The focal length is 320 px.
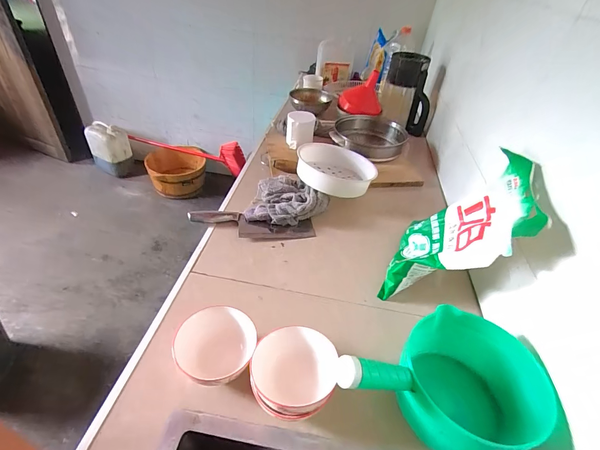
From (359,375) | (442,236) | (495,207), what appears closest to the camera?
(359,375)

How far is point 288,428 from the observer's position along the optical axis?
44.2 cm

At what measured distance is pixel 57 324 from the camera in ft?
4.159

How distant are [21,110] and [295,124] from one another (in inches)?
75.29

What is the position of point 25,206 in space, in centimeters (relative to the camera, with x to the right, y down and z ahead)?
(-151.3, -10.3, 175.6)

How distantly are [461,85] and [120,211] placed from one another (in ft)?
6.049

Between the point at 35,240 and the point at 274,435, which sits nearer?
the point at 274,435

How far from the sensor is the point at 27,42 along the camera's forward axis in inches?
68.14

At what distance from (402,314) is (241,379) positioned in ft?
0.997

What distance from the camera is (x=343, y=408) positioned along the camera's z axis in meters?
0.457

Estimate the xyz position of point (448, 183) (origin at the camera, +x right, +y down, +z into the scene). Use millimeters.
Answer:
(441, -124, 946)

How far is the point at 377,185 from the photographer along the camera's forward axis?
2.963 ft

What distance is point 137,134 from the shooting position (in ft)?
6.609

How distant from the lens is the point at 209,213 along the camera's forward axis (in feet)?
2.415

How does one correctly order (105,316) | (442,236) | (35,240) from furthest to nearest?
1. (35,240)
2. (105,316)
3. (442,236)

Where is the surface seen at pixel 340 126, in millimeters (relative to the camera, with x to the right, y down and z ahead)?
(138, -340, 1095)

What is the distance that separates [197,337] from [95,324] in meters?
1.039

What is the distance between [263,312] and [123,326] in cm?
95.2

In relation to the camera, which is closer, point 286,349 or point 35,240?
point 286,349

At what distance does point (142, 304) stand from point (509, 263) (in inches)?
53.29

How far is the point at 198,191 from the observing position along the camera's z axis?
1.991 metres

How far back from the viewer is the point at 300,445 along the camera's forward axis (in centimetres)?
42.4
